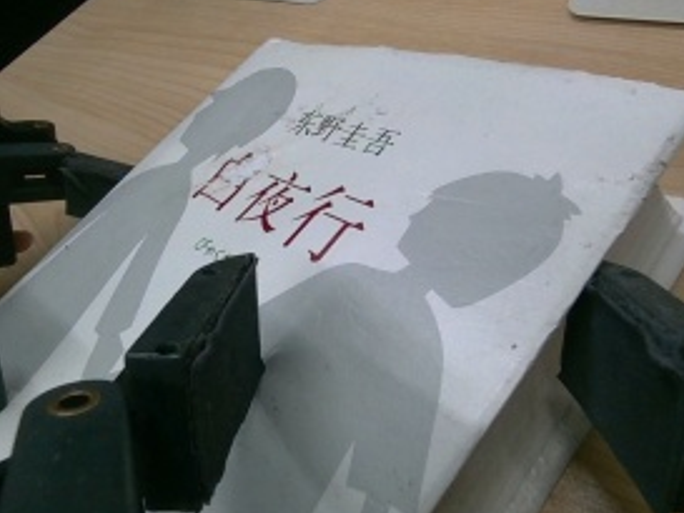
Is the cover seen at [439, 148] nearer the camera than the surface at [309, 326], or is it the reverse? Looks like the surface at [309, 326].
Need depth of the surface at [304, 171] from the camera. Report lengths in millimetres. 128 mm.
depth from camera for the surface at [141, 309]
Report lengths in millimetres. I'd estimate 118 mm.
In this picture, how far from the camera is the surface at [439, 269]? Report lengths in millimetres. Close to 97 mm.
